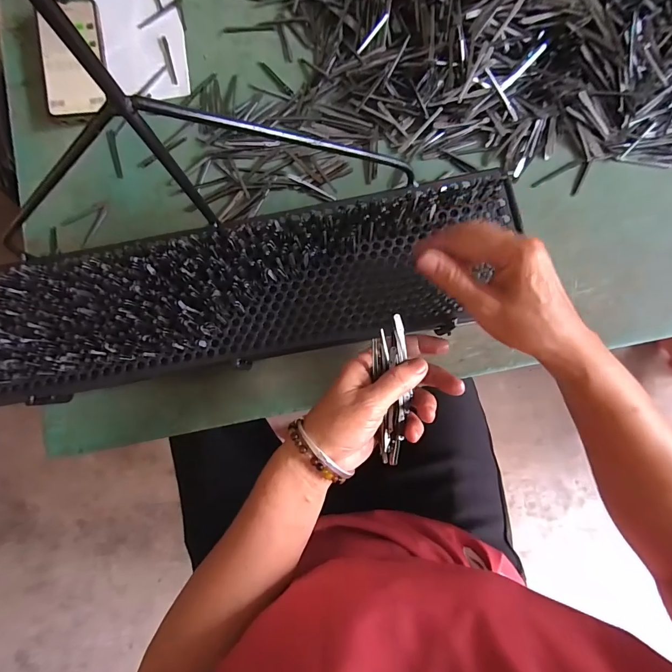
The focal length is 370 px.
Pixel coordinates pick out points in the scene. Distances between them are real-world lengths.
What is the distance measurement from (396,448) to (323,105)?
16.54 inches

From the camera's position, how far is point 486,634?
8.52 inches

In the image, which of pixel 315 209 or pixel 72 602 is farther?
pixel 72 602

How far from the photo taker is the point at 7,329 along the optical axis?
34.5 centimetres

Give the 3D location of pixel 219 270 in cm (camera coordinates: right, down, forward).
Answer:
(-11.3, -6.3, 35.1)

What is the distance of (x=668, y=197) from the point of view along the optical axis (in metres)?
0.446

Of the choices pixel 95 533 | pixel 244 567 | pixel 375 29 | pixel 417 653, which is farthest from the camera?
pixel 95 533

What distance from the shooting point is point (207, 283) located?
0.349 metres

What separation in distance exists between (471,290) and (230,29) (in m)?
0.490

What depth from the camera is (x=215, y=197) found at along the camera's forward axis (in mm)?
448

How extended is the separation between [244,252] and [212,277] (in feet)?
0.128

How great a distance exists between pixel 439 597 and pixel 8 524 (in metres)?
1.311

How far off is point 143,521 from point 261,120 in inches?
42.85

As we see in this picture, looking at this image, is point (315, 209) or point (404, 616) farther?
point (315, 209)

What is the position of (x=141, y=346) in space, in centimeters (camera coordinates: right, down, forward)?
(-18.8, 1.0, 34.5)

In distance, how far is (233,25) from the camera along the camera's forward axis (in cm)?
48.6

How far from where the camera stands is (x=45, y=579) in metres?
0.956

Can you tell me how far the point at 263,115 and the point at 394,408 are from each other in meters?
0.398

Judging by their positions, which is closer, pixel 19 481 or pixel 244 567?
pixel 244 567

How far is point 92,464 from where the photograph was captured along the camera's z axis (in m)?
0.968

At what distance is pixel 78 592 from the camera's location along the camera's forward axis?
97.9 centimetres

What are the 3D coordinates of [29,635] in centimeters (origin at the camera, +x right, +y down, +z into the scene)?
(-87.8, 85.4, 99.5)

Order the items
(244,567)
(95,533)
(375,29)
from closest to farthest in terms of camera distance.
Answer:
(244,567), (375,29), (95,533)
